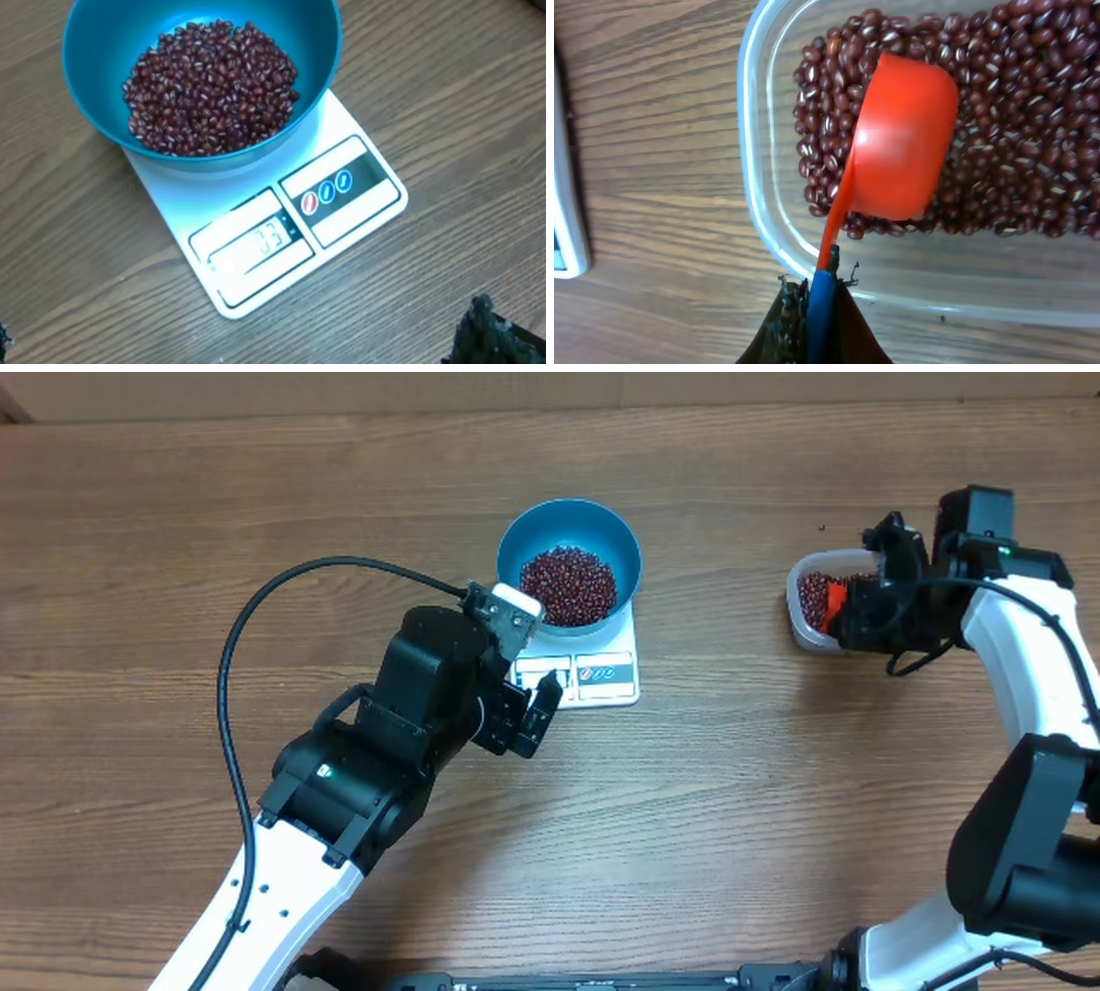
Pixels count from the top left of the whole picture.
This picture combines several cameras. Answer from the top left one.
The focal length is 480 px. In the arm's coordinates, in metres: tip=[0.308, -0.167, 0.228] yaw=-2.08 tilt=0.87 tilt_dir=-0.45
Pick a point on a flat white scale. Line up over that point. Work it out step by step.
Flat white scale: at (249, 282)
Going straight down, the gripper lands at: (254, 359)
Gap right in the image ≈ -0.003 m
Gap up in the image ≈ 0.047 m
Image right, in the arm's axes = (cos(yaw), sin(yaw)) = (cos(-2.08), sin(-2.08)) = (-0.487, -0.873)
Image up, in the arm's axes = (-sin(yaw), cos(yaw)) = (0.873, -0.487)
Move = gap right · image right + gap up · image up = -0.003 · (-0.487, -0.873) + 0.047 · (0.873, -0.487) = (0.042, -0.020) m
Goal = tip + move = (0.308, -0.167) + (0.042, -0.020) = (0.350, -0.187) m
Distance to move = √(0.042² + (-0.020)²) = 0.047 m
Already lined up (within 0.02 m)? 0.047 ≥ 0.02, so no
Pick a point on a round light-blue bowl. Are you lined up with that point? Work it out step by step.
Round light-blue bowl: at (102, 30)
Going straight down, the gripper lands at: (254, 359)
Gap right in the image ≈ -0.099 m
Gap up in the image ≈ 0.202 m
Image right, in the arm's axes = (cos(yaw), sin(yaw)) = (cos(-2.08), sin(-2.08)) = (-0.487, -0.873)
Image up, in the arm's axes = (-sin(yaw), cos(yaw)) = (0.873, -0.487)
Move = gap right · image right + gap up · image up = -0.099 · (-0.487, -0.873) + 0.202 · (0.873, -0.487) = (0.225, -0.012) m
Goal = tip + move = (0.308, -0.167) + (0.225, -0.012) = (0.533, -0.179) m
Distance to move = √(0.225² + (-0.012)²) = 0.225 m
Lined up (within 0.02 m)? 0.225 ≥ 0.02, so no
